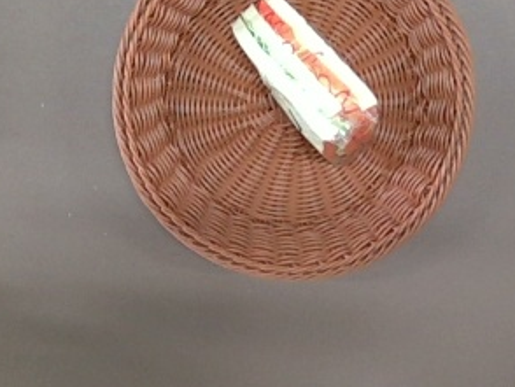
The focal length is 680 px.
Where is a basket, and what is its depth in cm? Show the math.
Pixel: (221, 163)
Endpoints: (114, 96), (473, 96)
Size in pixels = 473 − 114 = 359 px
Physical size ≈ 29.2 cm
Depth = focal length × physical size / size in pixels = 680 × 29.2 / 359 = 55.3 cm
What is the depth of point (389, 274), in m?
0.649
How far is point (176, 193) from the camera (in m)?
0.586
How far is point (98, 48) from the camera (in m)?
0.589
